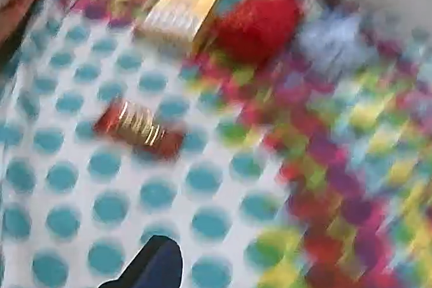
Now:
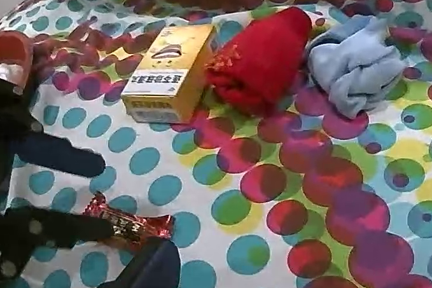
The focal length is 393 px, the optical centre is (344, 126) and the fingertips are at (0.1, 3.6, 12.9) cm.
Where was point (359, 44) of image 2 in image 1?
[342, 32]
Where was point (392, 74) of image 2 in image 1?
[362, 59]
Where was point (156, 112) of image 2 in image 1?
[166, 45]
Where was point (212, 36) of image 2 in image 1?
out of view
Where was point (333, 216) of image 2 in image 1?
[312, 144]
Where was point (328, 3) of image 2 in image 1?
out of view
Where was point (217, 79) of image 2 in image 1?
[229, 31]
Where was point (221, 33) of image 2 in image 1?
out of view
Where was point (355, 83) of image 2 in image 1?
[336, 59]
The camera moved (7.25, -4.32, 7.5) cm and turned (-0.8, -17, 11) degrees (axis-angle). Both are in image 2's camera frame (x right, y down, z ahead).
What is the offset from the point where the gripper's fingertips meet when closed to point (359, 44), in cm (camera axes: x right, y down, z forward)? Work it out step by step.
In image 1: (342, 32)
Lens distortion: small
Without the rotation = (342, 32) rotated by (0.8, 17, -11) degrees = (442, 13)
Shift in x = 442 - 359 = 83 px
Pixels from centre = 442 - 344 = 98 px
Depth = (focal length * move right - pixels from centre * move ahead) / shift = (393 * 7.25 - 98 * 7.5) / 83 = (2849.25 - 735) / 83 = 2114.25 / 83 = 25.5 cm
Right of the camera = (x - centre x) * depth / focal length = (359 - 344) * 25.5 / 393 = 1.0 cm
Down from the camera = (y - centre y) * depth / focal length = (44 - 126) * 25.5 / 393 = -5.3 cm
From the fingertips = (right, down, depth) - fingertips = (1.0, -5.3, 25.5) - (0.1, 3.6, 12.9) = (0.9, -8.9, 12.6) cm
If I closed now, would that point be between the fingertips? no
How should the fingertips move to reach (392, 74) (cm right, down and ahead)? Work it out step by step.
In image 1: (362, 59)
Lens distortion: small
Without the rotation = (362, 59) rotated by (0.8, 17, -11) degrees = (469, 35)
Shift in x = 469 - 392 = 77 px
Pixels from centre = 469 - 344 = 125 px
Depth = (focal length * move right - pixels from centre * move ahead) / shift = (393 * 7.25 - 125 * 7.5) / 77 = (2849.25 - 937.5) / 77 = 1911.75 / 77 = 24.8 cm
Right of the camera = (x - centre x) * depth / focal length = (392 - 344) * 24.8 / 393 = 3.0 cm
Down from the camera = (y - centre y) * depth / focal length = (74 - 126) * 24.8 / 393 = -3.3 cm
From the fingertips = (right, down, depth) - fingertips = (3.0, -3.3, 24.8) - (0.1, 3.6, 12.9) = (2.9, -6.9, 11.9) cm
If I closed now, would that point be between the fingertips? no
